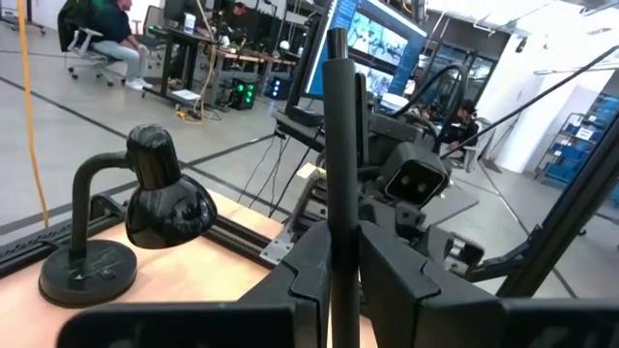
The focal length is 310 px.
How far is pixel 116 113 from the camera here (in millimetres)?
3415

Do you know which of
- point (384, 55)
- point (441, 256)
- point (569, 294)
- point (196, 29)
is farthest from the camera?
point (196, 29)

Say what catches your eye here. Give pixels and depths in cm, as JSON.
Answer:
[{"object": "slim black pen", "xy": [338, 145], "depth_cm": 9.7}]

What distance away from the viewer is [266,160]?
3.54m

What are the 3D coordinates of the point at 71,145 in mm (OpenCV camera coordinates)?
(-1980, -261, 2548)

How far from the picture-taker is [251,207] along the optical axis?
2.57m

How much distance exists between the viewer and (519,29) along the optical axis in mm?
5267

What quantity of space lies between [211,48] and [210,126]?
1135mm

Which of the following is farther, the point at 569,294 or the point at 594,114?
the point at 594,114

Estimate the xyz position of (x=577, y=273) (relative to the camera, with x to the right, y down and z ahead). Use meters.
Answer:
(2.820, 1.018, 3.287)

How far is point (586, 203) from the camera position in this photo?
441mm

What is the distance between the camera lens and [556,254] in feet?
1.60

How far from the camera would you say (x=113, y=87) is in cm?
414.7

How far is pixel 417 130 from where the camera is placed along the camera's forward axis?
1.133ft

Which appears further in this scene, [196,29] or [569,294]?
[196,29]

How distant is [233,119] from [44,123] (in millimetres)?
2219

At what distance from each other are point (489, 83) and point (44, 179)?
635.5 centimetres

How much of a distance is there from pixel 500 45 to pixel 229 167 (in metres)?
5.22
